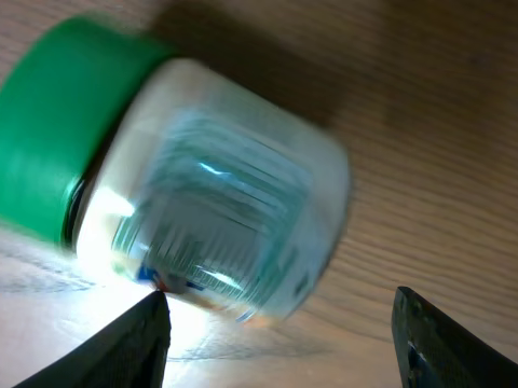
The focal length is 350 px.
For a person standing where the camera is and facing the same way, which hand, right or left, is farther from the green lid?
right
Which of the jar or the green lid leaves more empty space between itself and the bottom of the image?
the green lid
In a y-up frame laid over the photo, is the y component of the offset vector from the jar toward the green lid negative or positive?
positive
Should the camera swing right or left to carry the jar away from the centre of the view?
right
